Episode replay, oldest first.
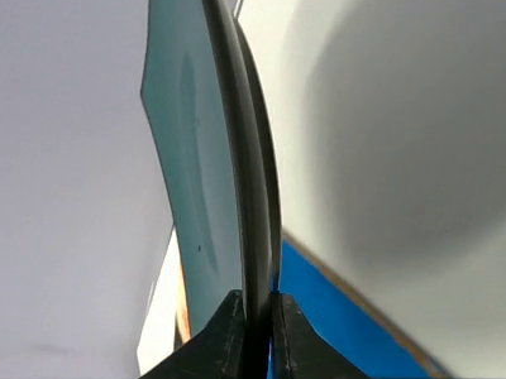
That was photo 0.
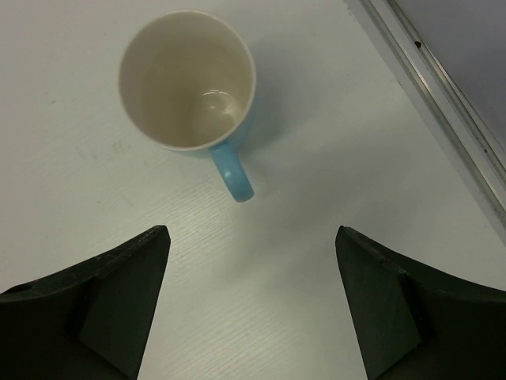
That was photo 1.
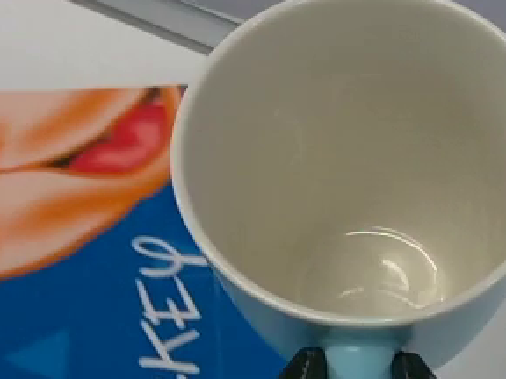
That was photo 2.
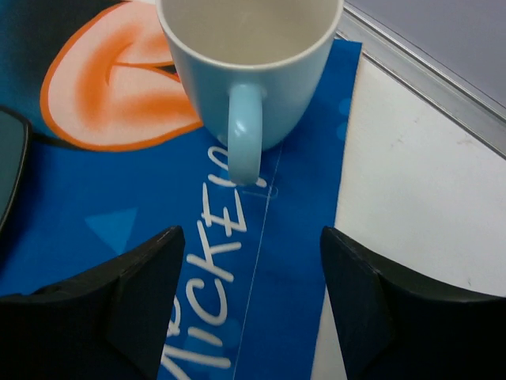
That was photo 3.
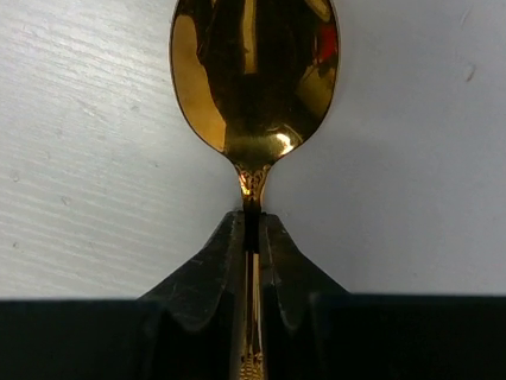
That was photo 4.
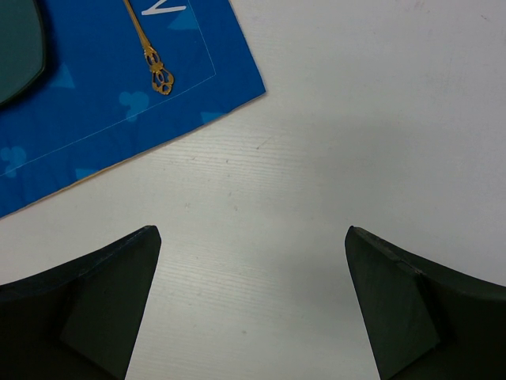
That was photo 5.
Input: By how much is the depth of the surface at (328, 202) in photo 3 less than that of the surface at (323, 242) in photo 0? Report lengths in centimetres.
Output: 11.3 centimetres
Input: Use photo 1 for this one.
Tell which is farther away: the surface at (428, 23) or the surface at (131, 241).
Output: The surface at (428, 23)
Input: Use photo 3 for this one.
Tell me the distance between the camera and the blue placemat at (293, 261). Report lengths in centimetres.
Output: About 19.5 centimetres
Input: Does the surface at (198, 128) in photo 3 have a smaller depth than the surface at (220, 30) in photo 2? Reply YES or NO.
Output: YES
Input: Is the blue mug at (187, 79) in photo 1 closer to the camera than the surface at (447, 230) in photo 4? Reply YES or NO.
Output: NO
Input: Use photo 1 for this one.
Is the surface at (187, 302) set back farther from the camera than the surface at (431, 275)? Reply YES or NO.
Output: YES
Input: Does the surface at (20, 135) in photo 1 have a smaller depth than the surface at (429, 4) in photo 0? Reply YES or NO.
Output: NO
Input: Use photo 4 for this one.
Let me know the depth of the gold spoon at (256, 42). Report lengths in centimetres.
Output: About 11.4 centimetres
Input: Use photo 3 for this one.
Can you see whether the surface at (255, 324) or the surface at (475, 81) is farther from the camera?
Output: The surface at (475, 81)
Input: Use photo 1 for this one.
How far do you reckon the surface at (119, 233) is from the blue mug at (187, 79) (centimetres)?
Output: About 14.8 centimetres
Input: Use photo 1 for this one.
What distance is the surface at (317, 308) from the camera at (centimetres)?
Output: About 26.9 centimetres
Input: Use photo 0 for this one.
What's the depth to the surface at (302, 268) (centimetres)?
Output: About 34.3 centimetres
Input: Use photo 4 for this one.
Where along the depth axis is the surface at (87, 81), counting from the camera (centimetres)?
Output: About 12.9 centimetres
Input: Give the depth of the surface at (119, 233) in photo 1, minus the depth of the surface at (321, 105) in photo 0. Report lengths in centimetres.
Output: -4.8 centimetres
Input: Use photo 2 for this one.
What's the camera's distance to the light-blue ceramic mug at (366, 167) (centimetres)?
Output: About 18.5 centimetres
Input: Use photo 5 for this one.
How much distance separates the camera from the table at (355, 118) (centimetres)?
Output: About 32.1 centimetres
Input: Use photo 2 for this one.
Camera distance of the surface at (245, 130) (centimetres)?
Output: About 16.2 centimetres
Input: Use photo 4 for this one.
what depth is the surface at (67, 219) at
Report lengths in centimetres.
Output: About 15.0 centimetres
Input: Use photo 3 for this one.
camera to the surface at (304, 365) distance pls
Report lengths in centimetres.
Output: About 17.6 centimetres
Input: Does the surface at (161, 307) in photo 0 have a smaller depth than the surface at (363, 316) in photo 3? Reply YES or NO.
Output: NO
